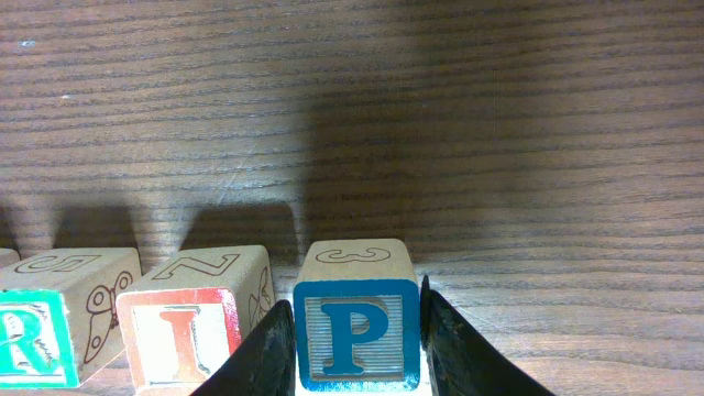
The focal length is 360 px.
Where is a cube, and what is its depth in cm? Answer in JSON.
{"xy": [199, 301], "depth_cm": 8.5}
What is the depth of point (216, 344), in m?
0.087
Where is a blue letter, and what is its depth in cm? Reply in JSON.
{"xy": [338, 311], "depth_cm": 8.2}
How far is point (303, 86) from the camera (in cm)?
10.3
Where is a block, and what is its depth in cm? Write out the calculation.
Location: (355, 292)
Edge pixels: (295, 317), (418, 314)
Span in pixels = √((418 - 295)² + (317 - 314)²) = 123 px
Physical span ≈ 2.8 cm
Distance = focal length · physical span / span in pixels = 360 · 2.8 / 123 = 8.2 cm
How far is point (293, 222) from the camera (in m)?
0.111
